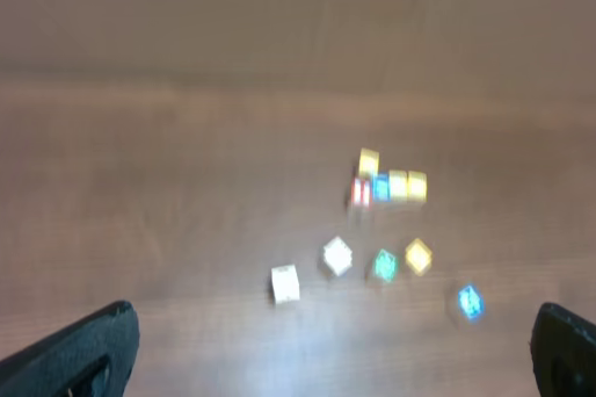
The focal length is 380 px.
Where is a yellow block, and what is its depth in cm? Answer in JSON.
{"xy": [416, 177], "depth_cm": 59.0}
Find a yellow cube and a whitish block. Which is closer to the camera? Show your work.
Yellow cube: pixel (416, 251), depth ≈ 52.5 cm
Whitish block: pixel (285, 284), depth ≈ 46.1 cm
Compare the depths: 46.1 < 52.5
Closer to the camera: whitish block
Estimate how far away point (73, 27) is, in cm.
53.5
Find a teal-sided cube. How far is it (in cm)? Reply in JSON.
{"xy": [386, 261], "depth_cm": 50.6}
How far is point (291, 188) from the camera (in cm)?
56.9
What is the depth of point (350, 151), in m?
0.63
